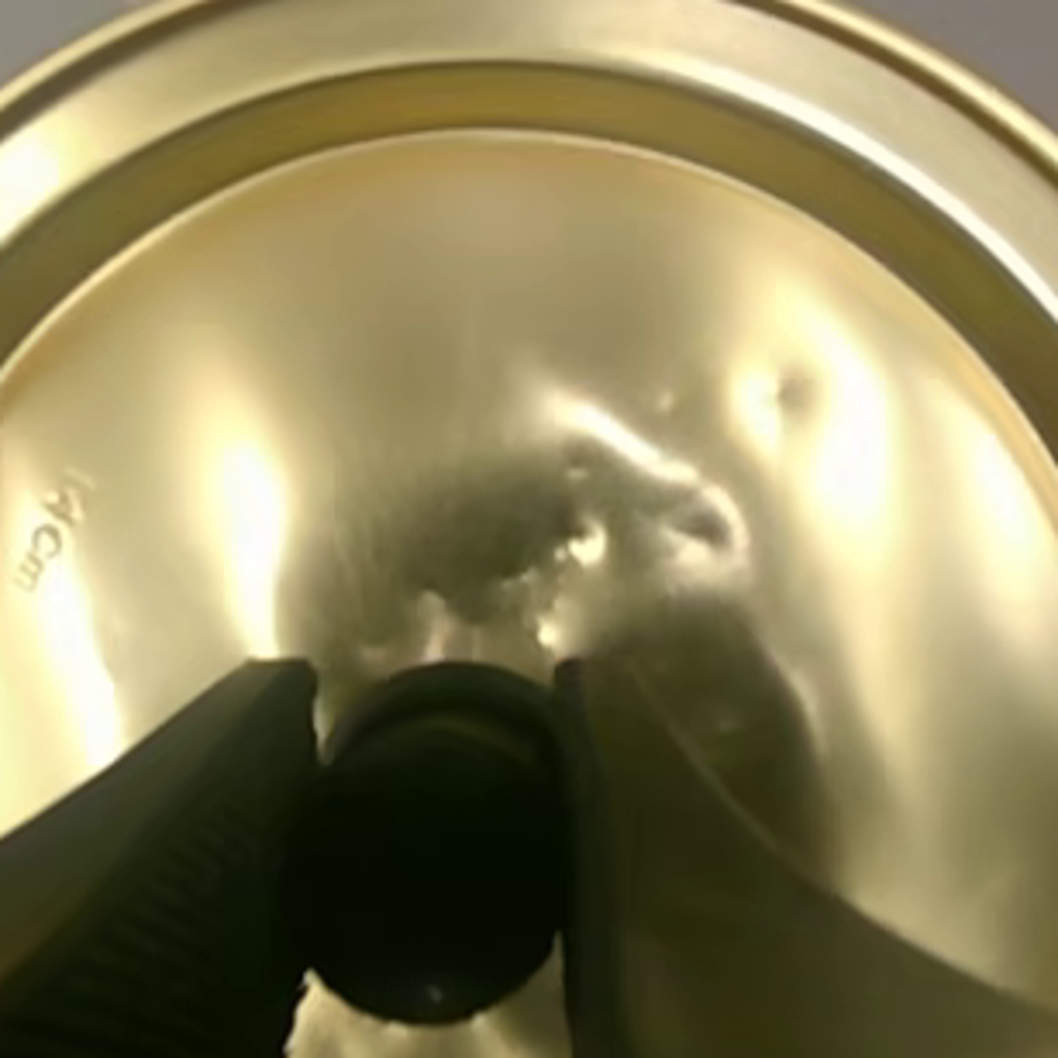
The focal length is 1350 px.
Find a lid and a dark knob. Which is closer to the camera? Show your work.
Lid: pixel (659, 342), depth ≈ 14.1 cm
Dark knob: pixel (432, 863), depth ≈ 11.5 cm
Compare the depths: 11.5 < 14.1
Closer: dark knob
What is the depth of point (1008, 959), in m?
0.136
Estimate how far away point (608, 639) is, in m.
0.139
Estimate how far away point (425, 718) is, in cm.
12.0
